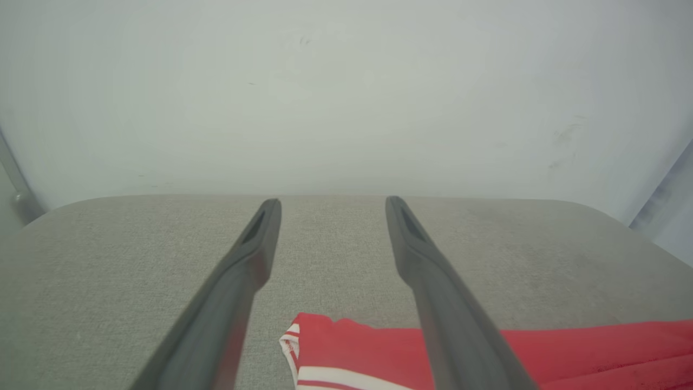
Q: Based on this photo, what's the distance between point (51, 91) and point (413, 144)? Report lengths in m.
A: 0.815 m.
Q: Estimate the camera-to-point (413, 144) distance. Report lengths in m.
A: 0.681 m.
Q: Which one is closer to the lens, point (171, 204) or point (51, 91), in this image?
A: Point (171, 204).
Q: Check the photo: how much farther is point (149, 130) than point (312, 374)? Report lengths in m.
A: 0.373 m.
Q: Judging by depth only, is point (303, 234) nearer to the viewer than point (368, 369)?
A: No.
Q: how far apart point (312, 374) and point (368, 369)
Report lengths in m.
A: 0.047 m.
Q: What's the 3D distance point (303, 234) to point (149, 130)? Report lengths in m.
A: 0.475 m.
